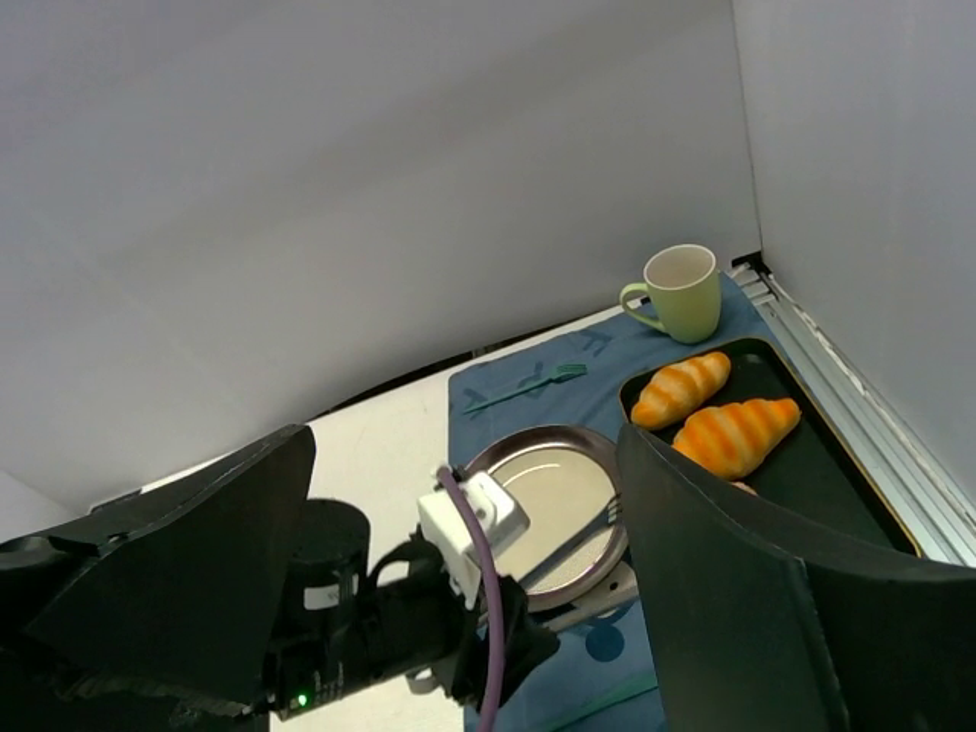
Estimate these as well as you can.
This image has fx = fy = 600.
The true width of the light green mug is 103 mm.
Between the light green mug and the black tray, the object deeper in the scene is the light green mug.
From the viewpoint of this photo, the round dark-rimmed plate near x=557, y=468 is 678 mm away.
